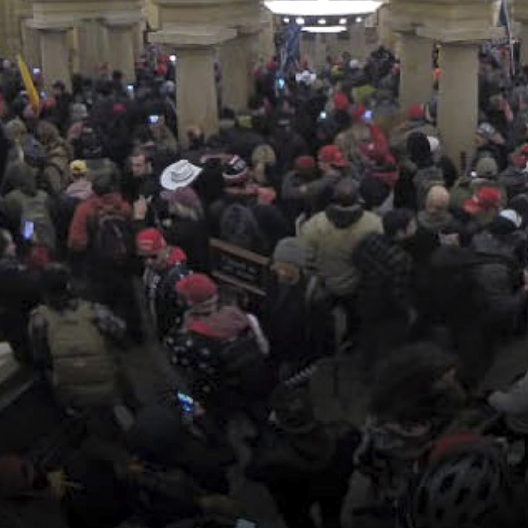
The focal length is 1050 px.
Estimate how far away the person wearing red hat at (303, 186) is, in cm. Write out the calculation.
Opposite edges: (313, 156), (294, 226)
Real span ≈ 37.3 cm
Span in pixels = sqrt((313 - 294)^2 + (226 - 156)^2) = 73 px
Distance from the camera = focal length * real span / span in pixels = 1050 * 37.3 / 73 = 536.5 cm
